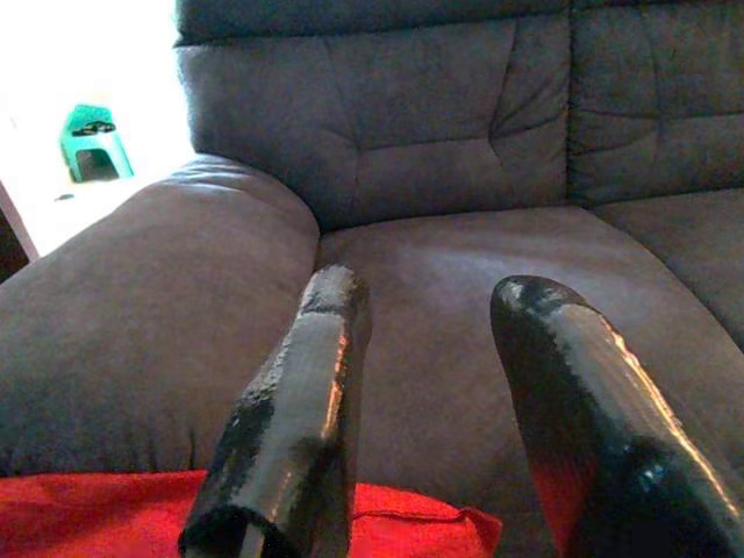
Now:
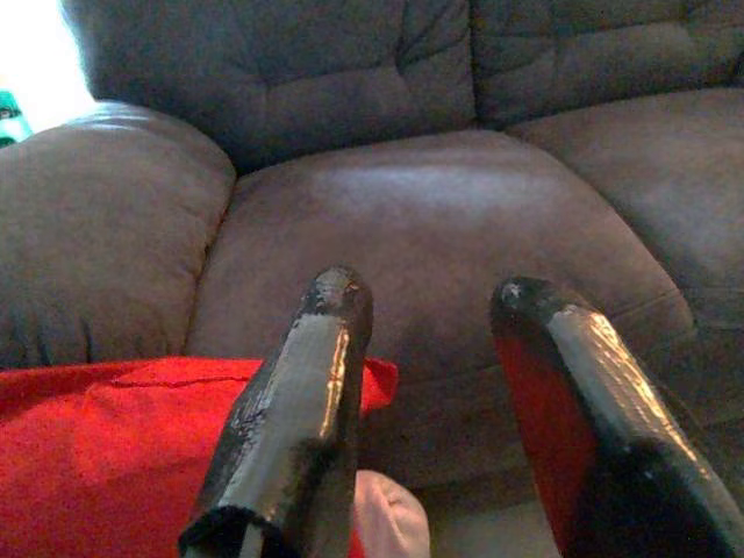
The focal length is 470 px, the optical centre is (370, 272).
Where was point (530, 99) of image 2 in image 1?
[625, 180]
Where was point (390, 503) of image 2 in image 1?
out of view
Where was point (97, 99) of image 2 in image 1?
[198, 151]
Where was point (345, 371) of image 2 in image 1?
on the gripper
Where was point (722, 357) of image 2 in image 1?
out of view
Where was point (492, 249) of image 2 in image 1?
hidden
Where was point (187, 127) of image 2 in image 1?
[279, 186]
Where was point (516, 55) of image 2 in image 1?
[615, 135]
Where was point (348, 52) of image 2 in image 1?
[442, 123]
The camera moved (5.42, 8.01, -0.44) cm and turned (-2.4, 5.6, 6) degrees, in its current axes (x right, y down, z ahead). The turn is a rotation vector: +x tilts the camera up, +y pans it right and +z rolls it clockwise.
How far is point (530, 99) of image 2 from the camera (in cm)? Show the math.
In image 1: (625, 180)
Lens distortion: small
Without the rotation = (625, 180) rotated by (2.4, -5.6, -6) degrees = (559, 141)
Disparity in y = 141 - 99 = 42 px
Pixels from centre = 141 - 272 = -131 px
Depth = (focal length * move down - pixels from centre * move ahead) / disparity = (470 * 8.01 - (-131) * (-0.44)) / 42 = (3764.7 - 57.64) / 42 = 3707.06 / 42 = 88.3 cm
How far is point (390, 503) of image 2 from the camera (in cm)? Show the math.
In image 1: out of view, so can't triangulate
Depth by eye ~ 40.7 cm
